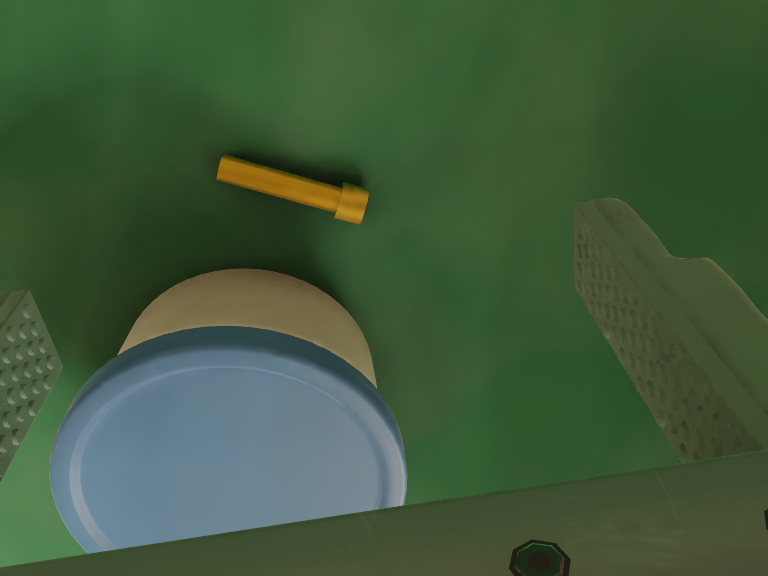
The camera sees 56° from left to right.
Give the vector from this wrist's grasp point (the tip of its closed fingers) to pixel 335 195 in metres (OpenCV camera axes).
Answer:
(0.003, -0.024, 0.039)

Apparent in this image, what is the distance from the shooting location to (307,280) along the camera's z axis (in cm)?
21.1

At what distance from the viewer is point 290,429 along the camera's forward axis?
0.176 metres

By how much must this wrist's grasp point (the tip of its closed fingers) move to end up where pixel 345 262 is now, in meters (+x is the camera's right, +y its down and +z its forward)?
(0.004, -0.007, 0.058)

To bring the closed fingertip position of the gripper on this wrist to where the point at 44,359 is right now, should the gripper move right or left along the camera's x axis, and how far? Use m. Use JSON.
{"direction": "left", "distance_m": 0.054}

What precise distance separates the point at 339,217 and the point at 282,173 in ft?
0.062

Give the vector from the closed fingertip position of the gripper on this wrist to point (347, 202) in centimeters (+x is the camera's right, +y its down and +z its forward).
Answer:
(0.6, -2.2, 3.8)

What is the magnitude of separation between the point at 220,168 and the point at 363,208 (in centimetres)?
3.8

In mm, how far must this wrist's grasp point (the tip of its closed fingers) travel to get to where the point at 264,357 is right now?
22

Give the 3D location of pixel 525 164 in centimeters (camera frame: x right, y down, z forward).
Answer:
(3.9, -3.4, 19.9)

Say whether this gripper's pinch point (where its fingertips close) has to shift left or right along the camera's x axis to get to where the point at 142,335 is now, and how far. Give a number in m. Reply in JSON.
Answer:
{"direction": "left", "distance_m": 0.046}

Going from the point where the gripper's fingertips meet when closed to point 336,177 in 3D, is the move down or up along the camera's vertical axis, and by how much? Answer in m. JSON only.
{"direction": "up", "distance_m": 0.030}

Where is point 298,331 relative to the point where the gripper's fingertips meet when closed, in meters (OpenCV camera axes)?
(-0.006, 0.011, 0.031)

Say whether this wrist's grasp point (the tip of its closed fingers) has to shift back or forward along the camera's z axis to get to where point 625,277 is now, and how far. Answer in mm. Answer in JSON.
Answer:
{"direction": "back", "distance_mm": 31}

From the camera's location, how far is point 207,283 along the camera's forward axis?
0.199 m

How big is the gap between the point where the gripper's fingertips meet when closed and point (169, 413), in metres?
0.050

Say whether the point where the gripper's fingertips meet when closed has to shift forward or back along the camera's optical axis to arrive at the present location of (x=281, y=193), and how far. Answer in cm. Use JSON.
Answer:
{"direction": "forward", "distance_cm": 3.8}

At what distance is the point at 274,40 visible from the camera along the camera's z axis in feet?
0.585

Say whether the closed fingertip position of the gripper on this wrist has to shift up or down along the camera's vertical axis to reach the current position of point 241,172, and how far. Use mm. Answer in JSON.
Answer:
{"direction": "up", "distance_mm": 30}
